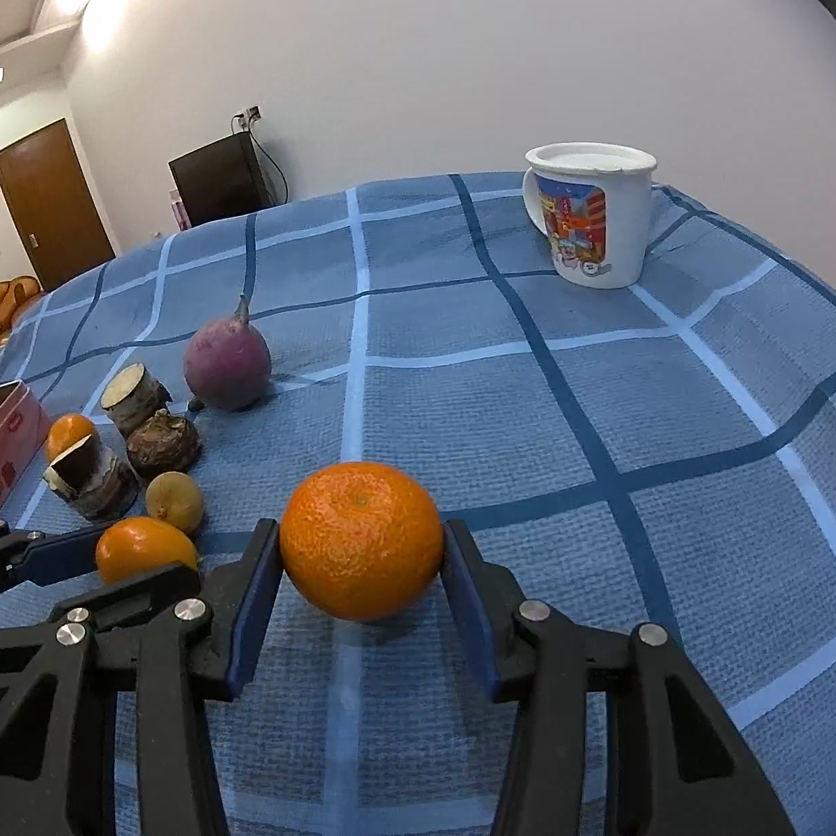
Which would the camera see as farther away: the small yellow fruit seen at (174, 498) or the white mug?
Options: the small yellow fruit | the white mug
the white mug
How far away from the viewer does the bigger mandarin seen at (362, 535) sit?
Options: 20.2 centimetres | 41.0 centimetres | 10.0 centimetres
10.0 centimetres
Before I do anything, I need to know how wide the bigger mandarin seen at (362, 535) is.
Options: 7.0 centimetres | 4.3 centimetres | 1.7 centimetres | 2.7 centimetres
4.3 centimetres
